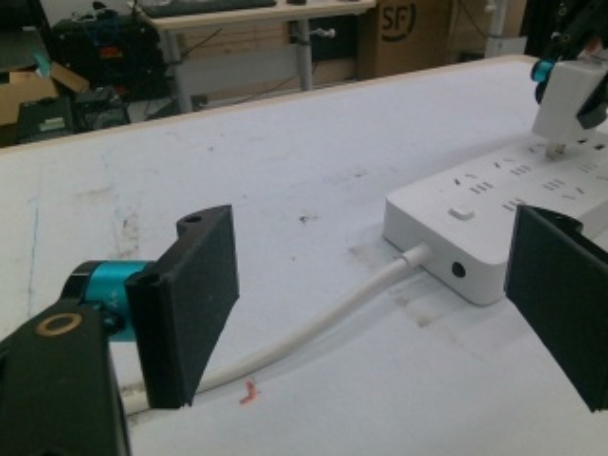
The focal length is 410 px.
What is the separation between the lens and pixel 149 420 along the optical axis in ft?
0.591

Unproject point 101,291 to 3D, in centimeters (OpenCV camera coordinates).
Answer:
(-3.7, 1.2, 7.9)

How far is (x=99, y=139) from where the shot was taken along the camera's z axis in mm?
437

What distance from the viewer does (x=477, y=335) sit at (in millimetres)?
201

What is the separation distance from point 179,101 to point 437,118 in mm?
1576

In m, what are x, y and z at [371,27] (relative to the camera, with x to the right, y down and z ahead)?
(0.406, -1.198, 2.431)

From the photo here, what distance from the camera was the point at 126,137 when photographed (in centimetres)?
43.7

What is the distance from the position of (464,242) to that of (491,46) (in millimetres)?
2270

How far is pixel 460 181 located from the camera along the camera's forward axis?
26.8 cm

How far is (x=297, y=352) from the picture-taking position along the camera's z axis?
0.665 ft

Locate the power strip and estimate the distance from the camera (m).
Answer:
(542, 181), 0.262 m

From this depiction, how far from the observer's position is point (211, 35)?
7.288ft

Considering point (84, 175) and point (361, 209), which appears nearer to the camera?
point (361, 209)

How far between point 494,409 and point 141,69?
2.744 metres

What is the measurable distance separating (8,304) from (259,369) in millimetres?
156

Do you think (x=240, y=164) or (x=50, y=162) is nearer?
(x=240, y=164)

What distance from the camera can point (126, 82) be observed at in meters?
2.526

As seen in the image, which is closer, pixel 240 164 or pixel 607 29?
pixel 607 29
